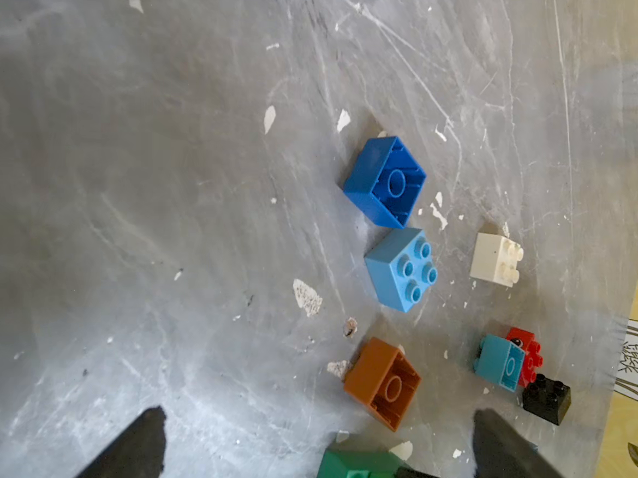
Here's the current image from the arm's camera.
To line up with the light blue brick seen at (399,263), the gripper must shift right.
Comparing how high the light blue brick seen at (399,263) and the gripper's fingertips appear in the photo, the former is higher.
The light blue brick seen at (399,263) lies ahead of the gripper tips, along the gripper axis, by 3.9 inches.
